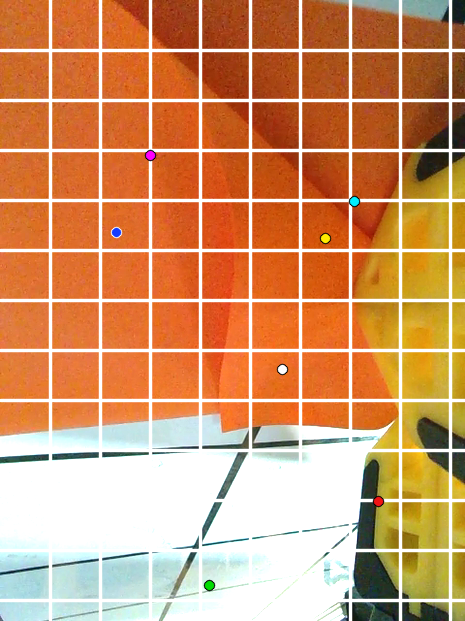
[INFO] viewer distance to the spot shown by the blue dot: 6.9 cm
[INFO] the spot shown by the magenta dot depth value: 6.1 cm
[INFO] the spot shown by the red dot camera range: 11.9 cm
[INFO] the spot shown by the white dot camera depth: 10.3 cm
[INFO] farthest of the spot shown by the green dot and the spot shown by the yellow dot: the spot shown by the green dot
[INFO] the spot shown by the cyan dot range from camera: 7.3 cm
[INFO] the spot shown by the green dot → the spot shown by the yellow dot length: 27.0 cm
